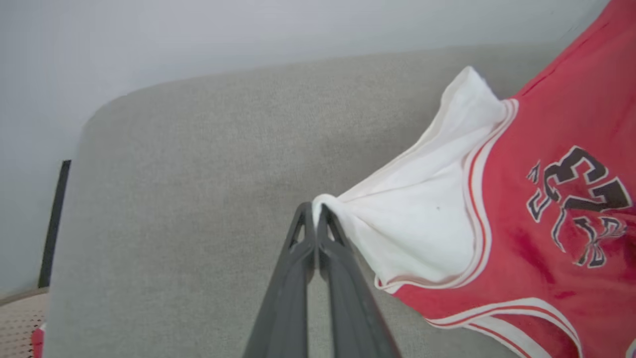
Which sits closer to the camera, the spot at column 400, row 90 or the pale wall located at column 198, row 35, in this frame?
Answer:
The spot at column 400, row 90.
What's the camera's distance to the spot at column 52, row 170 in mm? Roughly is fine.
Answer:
589 millimeters.
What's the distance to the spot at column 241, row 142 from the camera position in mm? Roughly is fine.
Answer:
303 millimeters.
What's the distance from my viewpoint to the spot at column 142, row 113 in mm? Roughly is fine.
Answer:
332 millimeters.
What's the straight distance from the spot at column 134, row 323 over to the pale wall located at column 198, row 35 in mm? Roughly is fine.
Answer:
420 millimeters.
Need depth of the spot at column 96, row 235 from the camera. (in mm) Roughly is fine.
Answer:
259 millimeters.
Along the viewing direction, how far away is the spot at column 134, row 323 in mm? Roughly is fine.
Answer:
220 millimeters.
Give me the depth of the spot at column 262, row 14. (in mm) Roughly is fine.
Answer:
402 millimeters.
